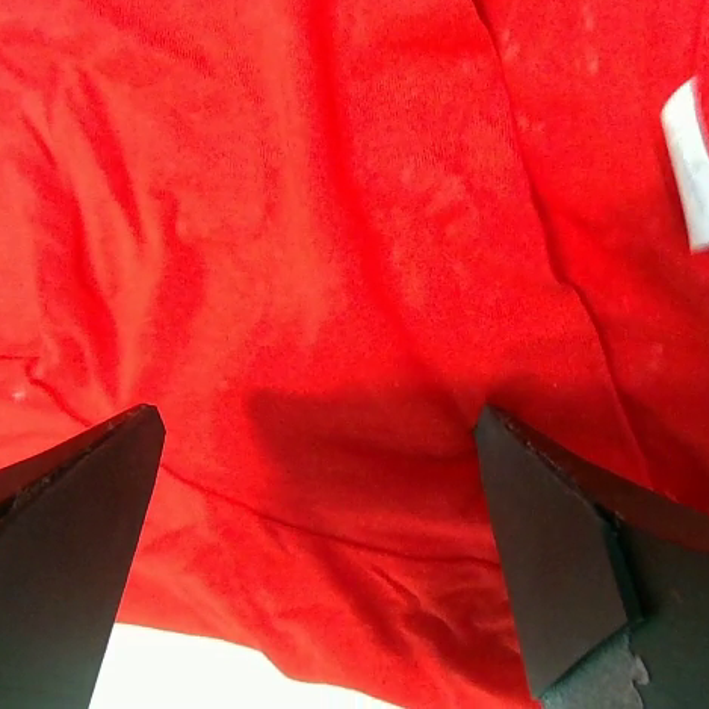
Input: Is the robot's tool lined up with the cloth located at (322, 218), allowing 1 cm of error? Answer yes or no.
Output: No
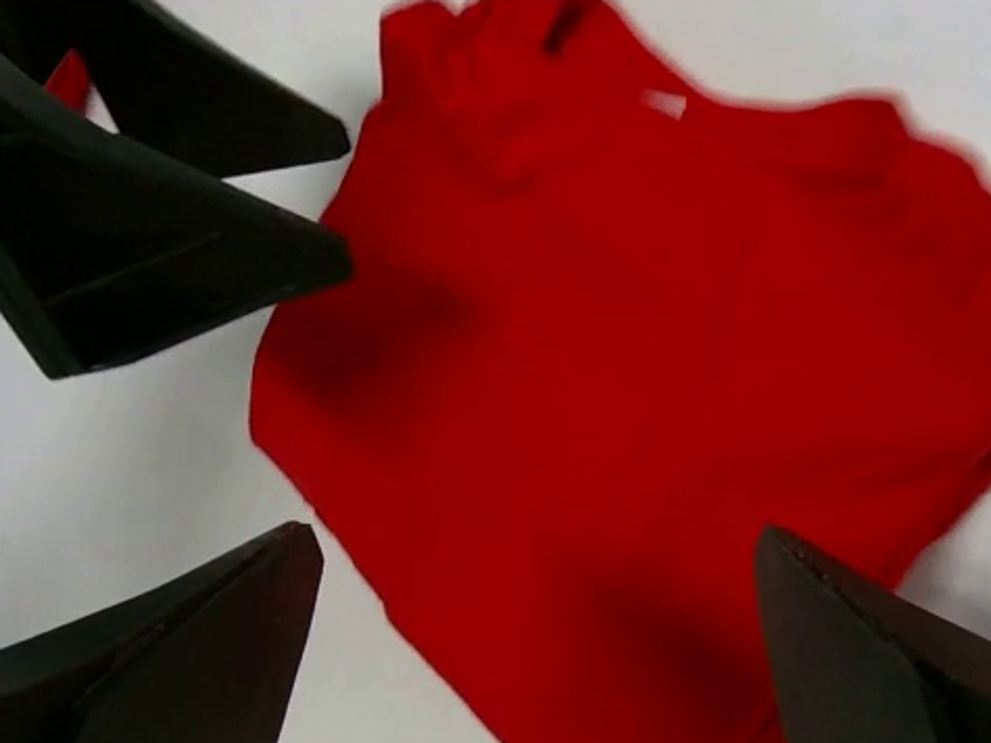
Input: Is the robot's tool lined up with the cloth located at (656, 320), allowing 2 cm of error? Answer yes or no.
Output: No
